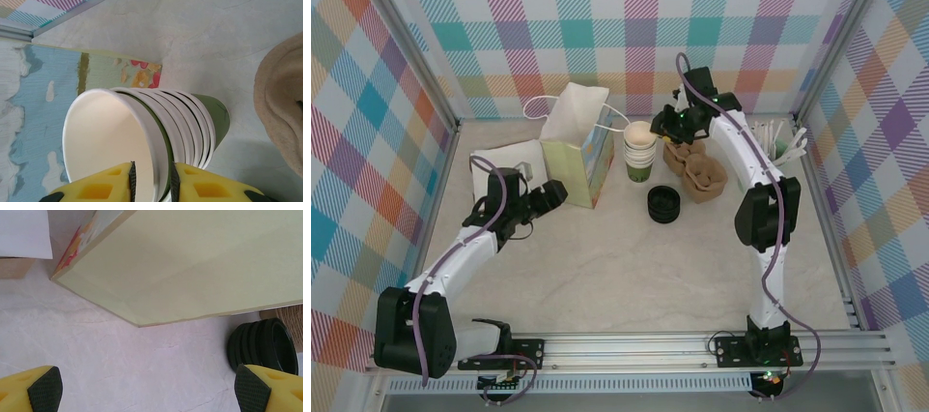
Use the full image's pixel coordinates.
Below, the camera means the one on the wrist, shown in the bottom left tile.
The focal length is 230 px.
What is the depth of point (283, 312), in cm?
38.3
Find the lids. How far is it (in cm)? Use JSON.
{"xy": [263, 345], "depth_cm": 30.0}
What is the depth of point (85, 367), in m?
0.219
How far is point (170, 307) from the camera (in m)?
0.189
